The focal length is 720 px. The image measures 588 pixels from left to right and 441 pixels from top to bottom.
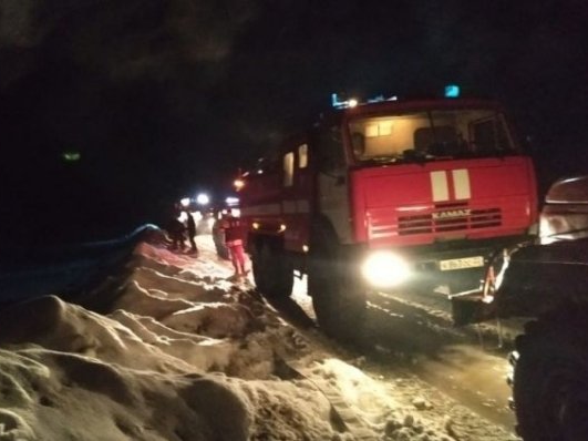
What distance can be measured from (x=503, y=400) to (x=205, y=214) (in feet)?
107

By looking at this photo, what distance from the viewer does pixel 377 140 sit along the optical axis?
28.3 ft

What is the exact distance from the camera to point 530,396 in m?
4.00

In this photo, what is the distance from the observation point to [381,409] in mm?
5725

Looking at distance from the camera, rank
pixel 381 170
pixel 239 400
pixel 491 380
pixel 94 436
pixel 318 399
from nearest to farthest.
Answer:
pixel 94 436 < pixel 239 400 < pixel 318 399 < pixel 491 380 < pixel 381 170

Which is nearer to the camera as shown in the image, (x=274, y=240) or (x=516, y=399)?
(x=516, y=399)

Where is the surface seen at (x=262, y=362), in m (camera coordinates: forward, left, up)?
(7.01, 0.30, -1.39)

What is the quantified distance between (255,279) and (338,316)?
4.92m

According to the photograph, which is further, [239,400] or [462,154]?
[462,154]

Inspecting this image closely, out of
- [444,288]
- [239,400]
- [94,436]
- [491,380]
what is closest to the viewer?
[94,436]

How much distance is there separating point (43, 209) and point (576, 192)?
75738 mm

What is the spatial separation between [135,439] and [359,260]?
4.74 meters

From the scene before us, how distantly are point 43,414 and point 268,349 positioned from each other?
4.14m

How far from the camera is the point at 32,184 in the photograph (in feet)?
247

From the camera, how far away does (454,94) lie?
29.5 feet

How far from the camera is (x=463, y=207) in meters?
8.27

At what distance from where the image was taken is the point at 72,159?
51826 mm

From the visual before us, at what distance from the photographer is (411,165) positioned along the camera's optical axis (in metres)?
8.09

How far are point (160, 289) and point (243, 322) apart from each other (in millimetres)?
2347

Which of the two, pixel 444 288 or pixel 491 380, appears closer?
pixel 491 380

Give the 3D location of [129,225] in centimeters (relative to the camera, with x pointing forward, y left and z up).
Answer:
(7300, 1680, -51)

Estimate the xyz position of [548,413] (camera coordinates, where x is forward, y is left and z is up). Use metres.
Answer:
(3.90, -1.37, -1.04)

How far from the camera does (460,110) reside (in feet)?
28.7
